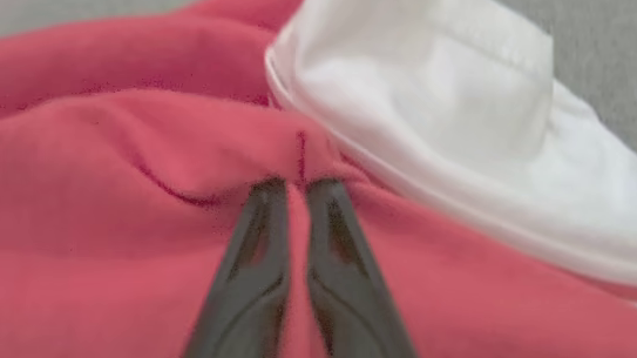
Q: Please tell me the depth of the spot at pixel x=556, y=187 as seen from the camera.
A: About 158 millimeters.
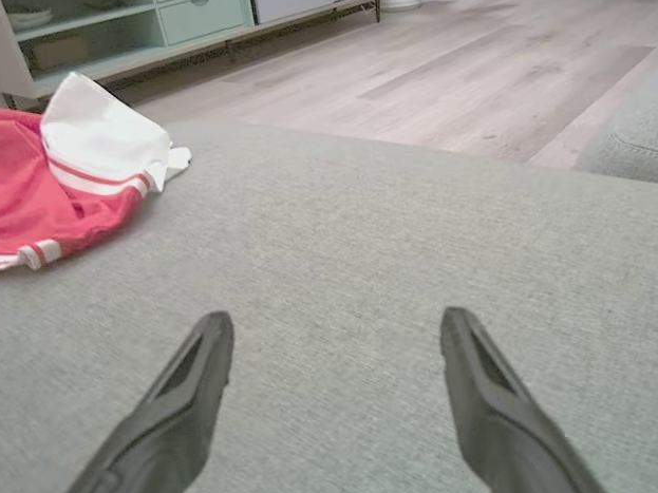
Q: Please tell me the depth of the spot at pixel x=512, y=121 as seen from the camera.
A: About 1464 millimeters.
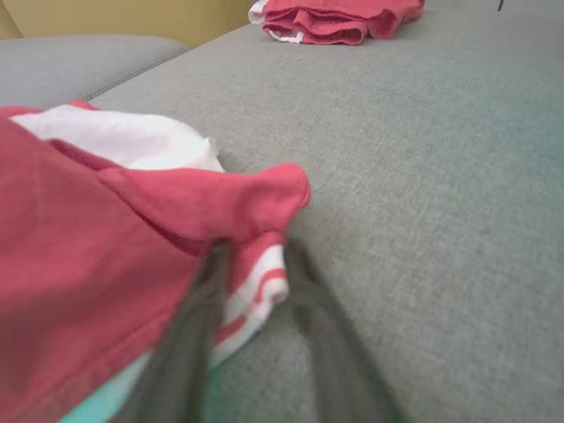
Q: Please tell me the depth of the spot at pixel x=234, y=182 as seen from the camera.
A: About 87 millimeters.
